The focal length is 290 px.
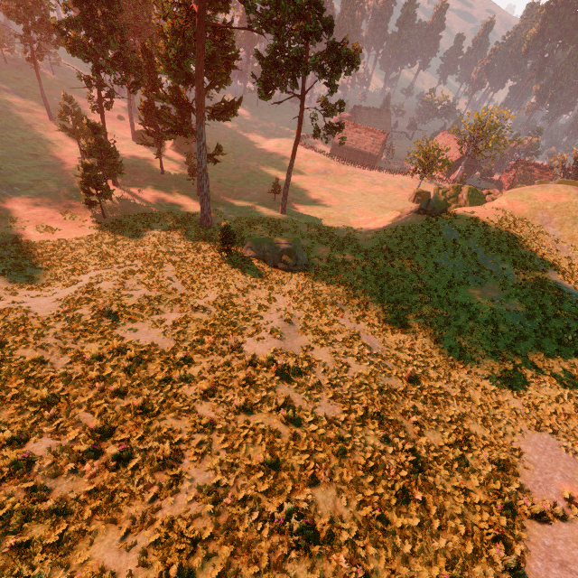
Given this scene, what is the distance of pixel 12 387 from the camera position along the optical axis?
9.61 metres

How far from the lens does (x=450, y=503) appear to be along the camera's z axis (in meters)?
9.01

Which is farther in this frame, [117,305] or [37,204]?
[37,204]

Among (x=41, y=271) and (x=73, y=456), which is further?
(x=41, y=271)

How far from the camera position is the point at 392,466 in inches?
374

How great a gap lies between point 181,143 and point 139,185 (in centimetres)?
2203

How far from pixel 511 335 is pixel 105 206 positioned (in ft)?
135

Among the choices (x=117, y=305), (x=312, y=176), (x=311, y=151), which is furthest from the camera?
(x=311, y=151)

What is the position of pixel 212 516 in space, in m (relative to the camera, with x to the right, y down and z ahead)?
(-1.85, 5.51, 7.02)

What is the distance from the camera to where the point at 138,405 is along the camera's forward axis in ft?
31.6

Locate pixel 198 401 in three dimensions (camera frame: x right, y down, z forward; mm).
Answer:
(-3271, 4052, 10414)

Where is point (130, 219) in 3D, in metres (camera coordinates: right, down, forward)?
(-17.62, -7.68, 32.12)

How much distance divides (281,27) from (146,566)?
3681 centimetres

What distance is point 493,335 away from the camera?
19109 mm

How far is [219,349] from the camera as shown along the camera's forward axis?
13.7m

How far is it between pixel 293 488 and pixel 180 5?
36243mm

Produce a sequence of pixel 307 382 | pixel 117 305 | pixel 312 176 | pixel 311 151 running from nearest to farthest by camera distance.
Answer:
pixel 307 382 < pixel 117 305 < pixel 312 176 < pixel 311 151

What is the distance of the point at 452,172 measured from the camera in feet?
245

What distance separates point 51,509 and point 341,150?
274 ft

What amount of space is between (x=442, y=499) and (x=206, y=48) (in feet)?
122

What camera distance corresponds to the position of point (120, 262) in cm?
2352

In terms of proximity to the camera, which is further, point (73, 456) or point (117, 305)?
point (117, 305)

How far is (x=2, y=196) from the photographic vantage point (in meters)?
30.1
